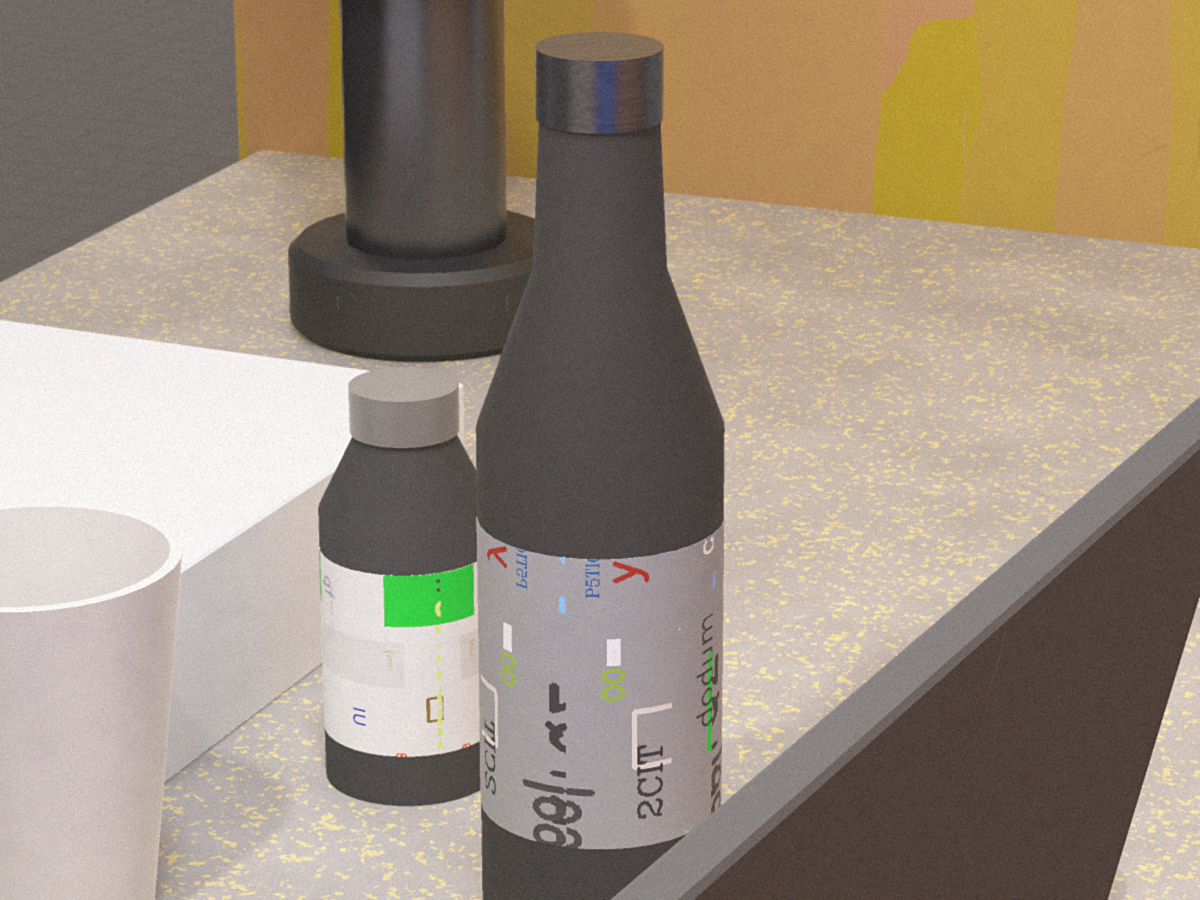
Let me know the depth of point 717,855. Roughly is fine. Reply in plain English. Answer: Point 717,855 sits about 473 millimetres away.
What is the distance between the camera and the bottle @ 597,511? Roughly is fine. Reply in plain English. Answer: The depth is 844 millimetres.
Give an estimate of the distance between the bottle @ 597,511 and point 503,167. Roughly is fine. Reply in plain English. Answer: Roughly 555 millimetres.
What's the length of the vector from point 777,688 to point 628,723? Roughly is fine. Reply in plain English. Answer: Around 210 millimetres, point to point.
When you look at this picture and think about how far things are from the camera, which would you say is nearer, point 178,393 or point 503,167? Reply in plain English. Answer: I'd say point 178,393.
Tell me the distance from the camera to point 777,688. Roughly is fine. Reply in plain English. Answer: Its depth is about 1067 millimetres.
please estimate depth for point 628,723
Roughly is fine. Reply in plain English. Answer: 862 millimetres from the camera.
